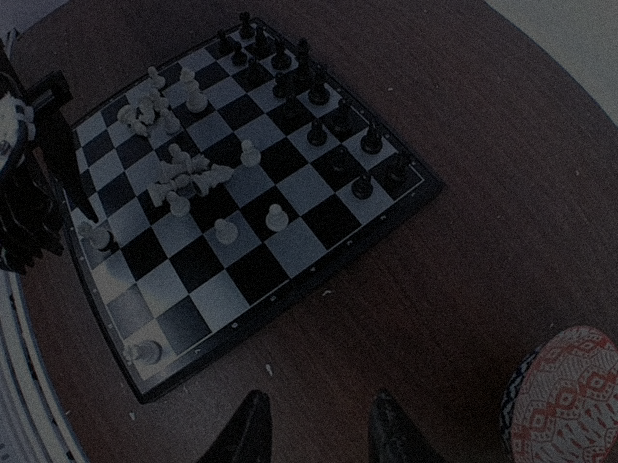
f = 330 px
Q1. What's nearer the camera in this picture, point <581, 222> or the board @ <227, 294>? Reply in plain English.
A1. I'd say the board @ <227, 294>.

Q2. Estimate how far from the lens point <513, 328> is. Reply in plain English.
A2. About 221 mm.

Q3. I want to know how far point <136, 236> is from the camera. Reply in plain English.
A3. Approximately 227 mm.

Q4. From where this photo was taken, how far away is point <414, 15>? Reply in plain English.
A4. That's 350 mm.

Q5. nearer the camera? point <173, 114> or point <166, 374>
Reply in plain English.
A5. Point <166, 374>, by the look of it.

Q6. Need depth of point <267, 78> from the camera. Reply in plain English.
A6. It's about 280 mm away.

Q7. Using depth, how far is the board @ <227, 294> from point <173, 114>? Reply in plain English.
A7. I'd say 172 mm.

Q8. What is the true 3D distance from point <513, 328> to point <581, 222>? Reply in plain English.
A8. 143 mm

